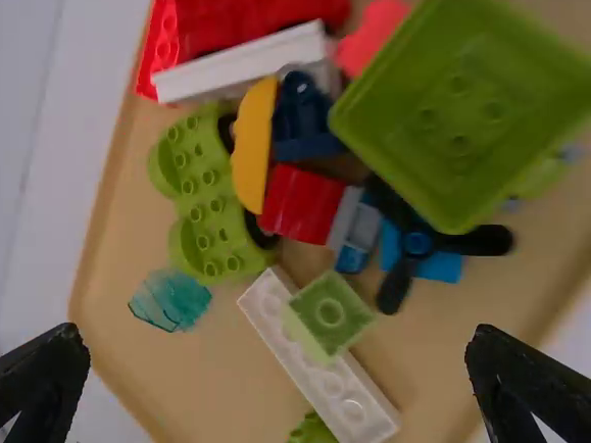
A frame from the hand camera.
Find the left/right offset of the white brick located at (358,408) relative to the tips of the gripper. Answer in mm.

41 mm right

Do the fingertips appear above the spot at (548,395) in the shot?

yes

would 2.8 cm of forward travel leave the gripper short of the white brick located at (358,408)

yes

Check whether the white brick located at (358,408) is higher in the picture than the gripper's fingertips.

no

